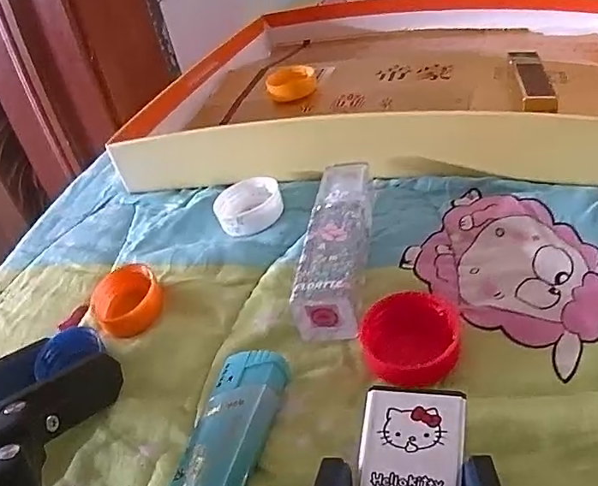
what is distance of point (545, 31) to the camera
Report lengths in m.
0.356 meters
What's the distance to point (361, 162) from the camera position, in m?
0.236 meters
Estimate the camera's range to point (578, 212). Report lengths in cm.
18.5 centimeters
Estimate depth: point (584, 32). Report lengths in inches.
13.4 inches
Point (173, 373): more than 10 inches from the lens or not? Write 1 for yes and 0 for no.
0
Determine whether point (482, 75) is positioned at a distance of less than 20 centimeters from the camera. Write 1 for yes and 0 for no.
0
